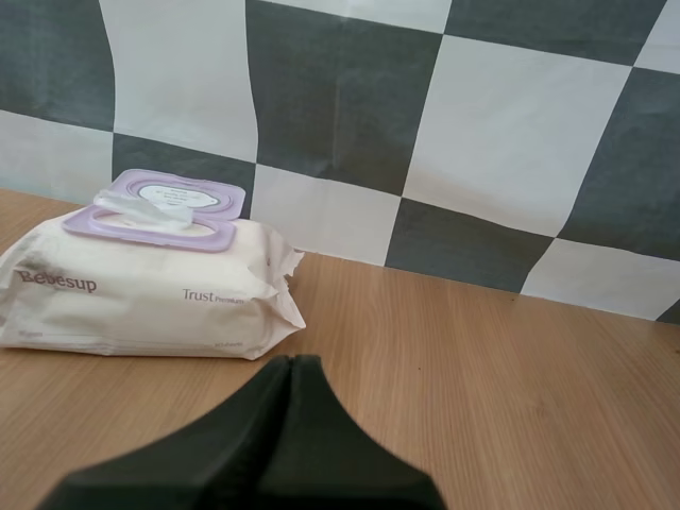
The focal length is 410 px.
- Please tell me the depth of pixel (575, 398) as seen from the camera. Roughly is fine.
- 33 cm
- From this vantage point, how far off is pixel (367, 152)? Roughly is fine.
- 40 cm
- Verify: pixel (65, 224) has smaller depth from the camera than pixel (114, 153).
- Yes
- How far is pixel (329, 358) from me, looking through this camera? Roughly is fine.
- 32 cm
